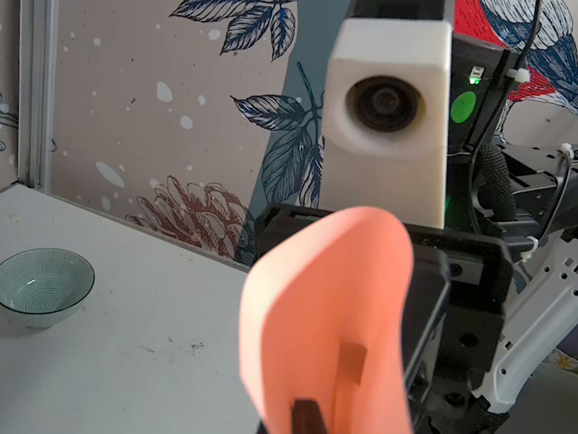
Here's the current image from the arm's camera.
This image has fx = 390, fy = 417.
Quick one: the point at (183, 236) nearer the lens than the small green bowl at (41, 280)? Nope
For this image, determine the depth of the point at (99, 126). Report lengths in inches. 29.5 in from the camera.
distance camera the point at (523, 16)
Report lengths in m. 0.572 m from the camera.
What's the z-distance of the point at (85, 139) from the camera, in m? Looks like 0.767 m.
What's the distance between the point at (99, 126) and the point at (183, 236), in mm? Roughly 256 mm.
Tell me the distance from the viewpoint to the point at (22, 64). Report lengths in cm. Looks like 68.9 cm.
